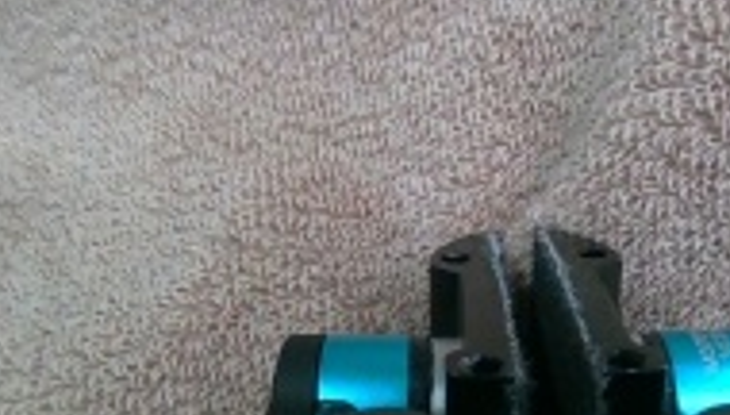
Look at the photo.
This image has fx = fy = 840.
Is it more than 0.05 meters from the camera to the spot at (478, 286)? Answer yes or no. yes
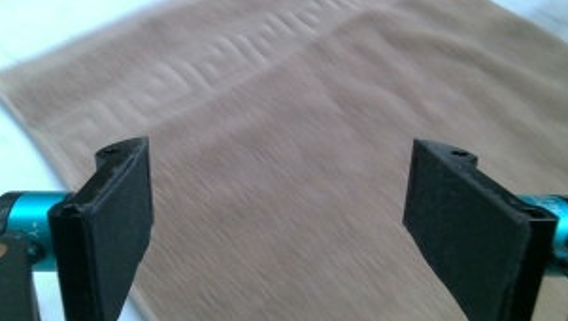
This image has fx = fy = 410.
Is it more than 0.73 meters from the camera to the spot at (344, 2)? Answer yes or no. no
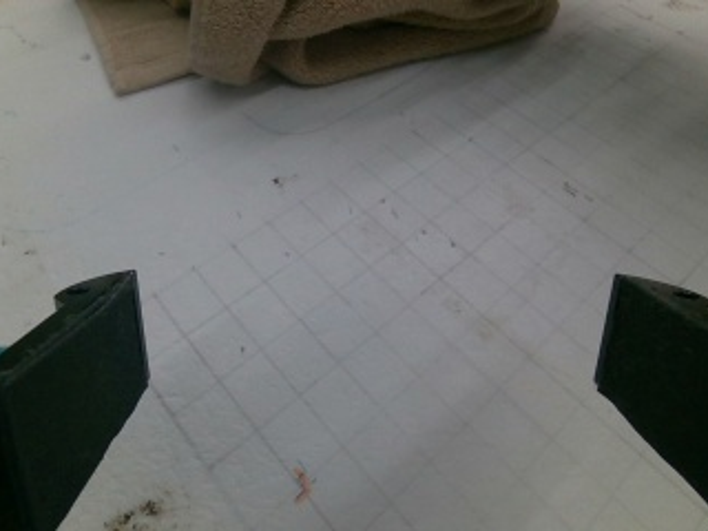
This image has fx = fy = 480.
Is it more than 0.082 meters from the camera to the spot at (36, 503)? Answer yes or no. no
